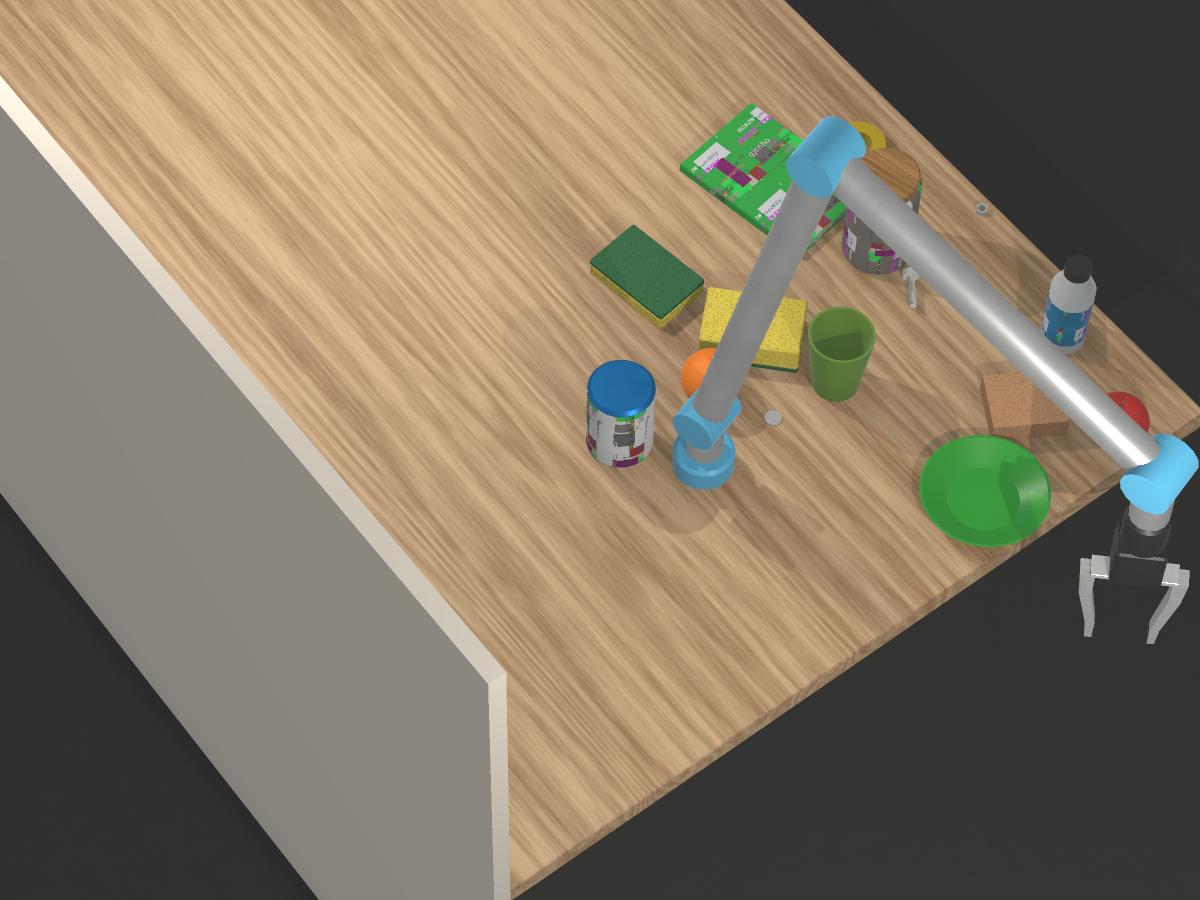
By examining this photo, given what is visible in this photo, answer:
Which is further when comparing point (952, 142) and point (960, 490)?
point (952, 142)

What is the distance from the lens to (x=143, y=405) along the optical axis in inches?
136.49

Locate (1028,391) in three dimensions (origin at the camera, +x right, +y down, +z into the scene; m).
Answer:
(0.474, -0.065, 3.686)

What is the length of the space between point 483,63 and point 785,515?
28.02 inches

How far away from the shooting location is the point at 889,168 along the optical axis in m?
3.705

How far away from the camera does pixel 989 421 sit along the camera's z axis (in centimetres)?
368.2

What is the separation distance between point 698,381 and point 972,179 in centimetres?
111.2

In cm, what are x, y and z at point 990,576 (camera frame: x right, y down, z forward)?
(50.4, 16.3, 430.2)

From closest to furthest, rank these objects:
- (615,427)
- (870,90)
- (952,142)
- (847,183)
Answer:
1. (847,183)
2. (615,427)
3. (870,90)
4. (952,142)

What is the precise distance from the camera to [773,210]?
12.578ft

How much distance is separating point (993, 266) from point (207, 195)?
2.978ft

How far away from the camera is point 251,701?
377.8 cm

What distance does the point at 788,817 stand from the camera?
13.493 ft

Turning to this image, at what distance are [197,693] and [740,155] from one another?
0.913 metres

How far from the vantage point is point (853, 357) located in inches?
146.13

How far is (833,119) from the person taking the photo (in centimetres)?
308.5
